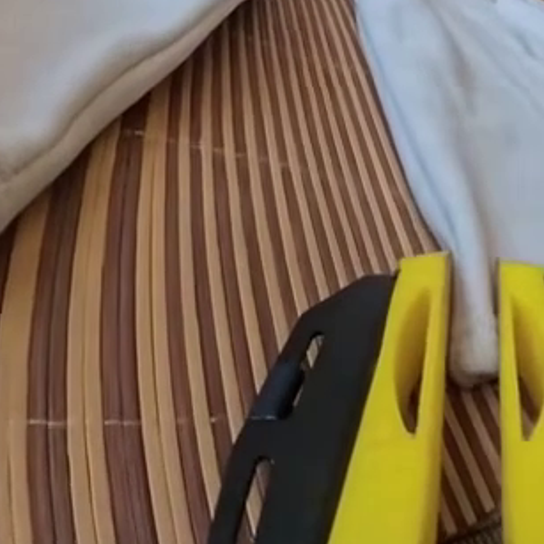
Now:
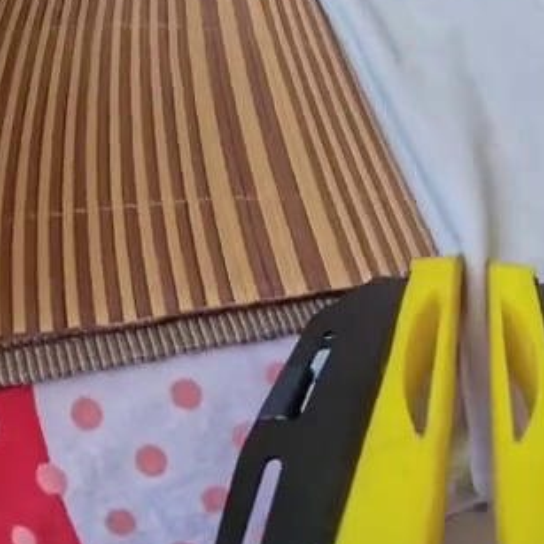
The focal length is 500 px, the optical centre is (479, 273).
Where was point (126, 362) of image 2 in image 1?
out of view
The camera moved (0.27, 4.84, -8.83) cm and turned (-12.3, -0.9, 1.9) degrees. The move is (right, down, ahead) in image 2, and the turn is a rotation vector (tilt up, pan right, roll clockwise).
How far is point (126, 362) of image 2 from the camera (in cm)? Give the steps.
In image 1: out of view, so can't triangulate
Depth by eye ≈ 14.4 cm
